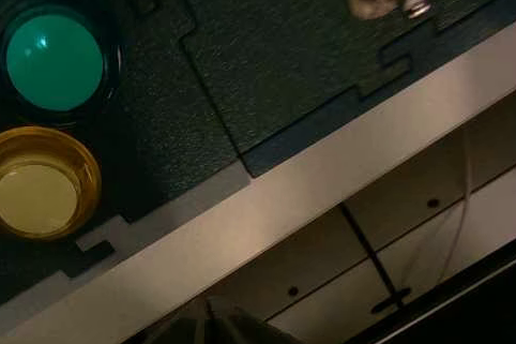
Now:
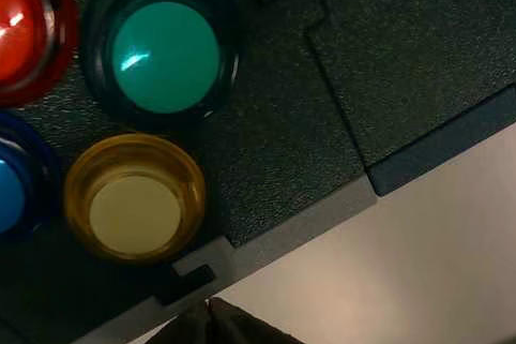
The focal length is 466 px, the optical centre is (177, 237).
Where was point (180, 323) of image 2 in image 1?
on the gripper
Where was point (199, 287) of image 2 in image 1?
moved
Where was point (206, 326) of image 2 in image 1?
on the gripper
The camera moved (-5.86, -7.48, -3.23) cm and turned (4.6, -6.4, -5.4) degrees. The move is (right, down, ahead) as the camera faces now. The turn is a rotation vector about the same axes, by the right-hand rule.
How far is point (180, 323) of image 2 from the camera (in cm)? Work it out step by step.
Match in image 1: it moves with the camera, so can't triangulate
Estimated depth ≈ 11.4 cm
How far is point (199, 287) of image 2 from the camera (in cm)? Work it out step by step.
Match in image 1: it moved, so can't triangulate
Estimated depth ≈ 12.7 cm
